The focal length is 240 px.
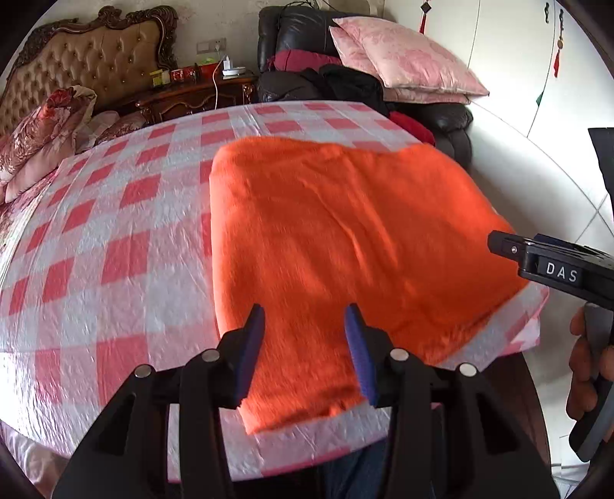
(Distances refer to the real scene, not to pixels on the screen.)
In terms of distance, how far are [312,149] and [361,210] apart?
0.080 meters

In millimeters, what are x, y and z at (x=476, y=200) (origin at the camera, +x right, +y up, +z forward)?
(164, 50, 182)

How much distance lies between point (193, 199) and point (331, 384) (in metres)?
0.194

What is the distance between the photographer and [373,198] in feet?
0.572

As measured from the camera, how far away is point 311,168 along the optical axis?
7.32 inches

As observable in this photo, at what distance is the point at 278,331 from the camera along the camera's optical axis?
0.108m

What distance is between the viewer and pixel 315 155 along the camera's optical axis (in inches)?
7.75

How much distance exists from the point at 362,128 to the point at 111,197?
0.385 m

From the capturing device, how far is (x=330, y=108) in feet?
1.374

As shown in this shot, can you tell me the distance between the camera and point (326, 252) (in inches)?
5.47

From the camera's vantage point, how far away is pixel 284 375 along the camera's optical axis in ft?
0.320

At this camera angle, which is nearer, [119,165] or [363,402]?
[363,402]

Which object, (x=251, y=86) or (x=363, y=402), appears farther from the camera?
(x=251, y=86)

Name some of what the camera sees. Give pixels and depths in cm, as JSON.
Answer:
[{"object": "orange pants", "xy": [345, 246], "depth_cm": 14.4}]

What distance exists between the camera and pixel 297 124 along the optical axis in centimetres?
33.8

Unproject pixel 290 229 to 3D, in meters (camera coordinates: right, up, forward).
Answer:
(-0.010, 0.014, 0.144)

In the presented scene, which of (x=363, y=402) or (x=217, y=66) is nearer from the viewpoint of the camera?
(x=363, y=402)

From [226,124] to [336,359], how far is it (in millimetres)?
381
